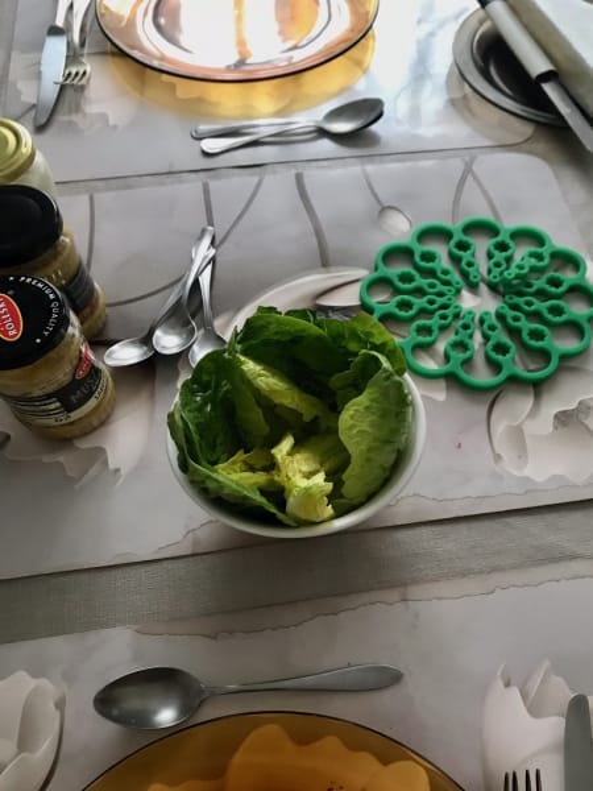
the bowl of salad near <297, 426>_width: 159 mm
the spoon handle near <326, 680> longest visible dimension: 117 mm
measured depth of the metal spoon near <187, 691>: 720 mm
